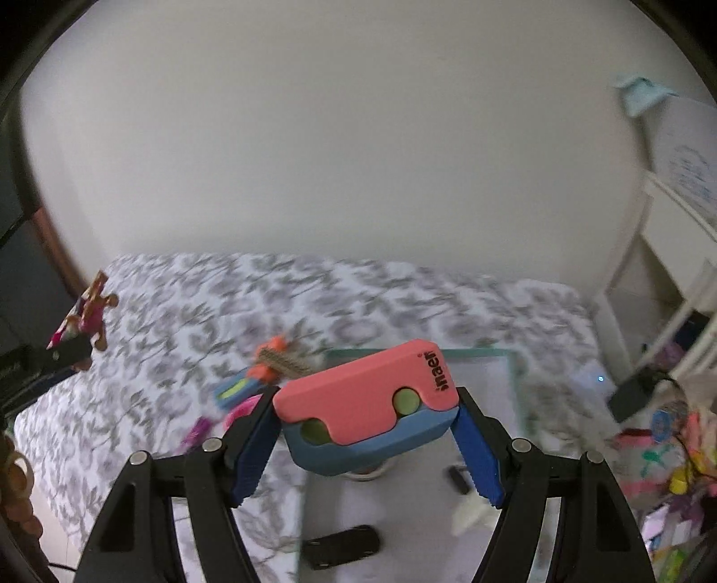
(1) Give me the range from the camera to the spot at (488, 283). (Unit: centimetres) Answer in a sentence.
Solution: By my estimate, the spot at (488, 283) is 43.5 centimeters from the camera.
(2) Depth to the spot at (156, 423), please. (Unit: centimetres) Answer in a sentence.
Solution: The spot at (156, 423) has a depth from the camera of 28.9 centimeters.
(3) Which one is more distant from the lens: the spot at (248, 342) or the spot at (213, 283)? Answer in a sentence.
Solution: Out of the spot at (248, 342) and the spot at (213, 283), the one further from the camera is the spot at (213, 283).
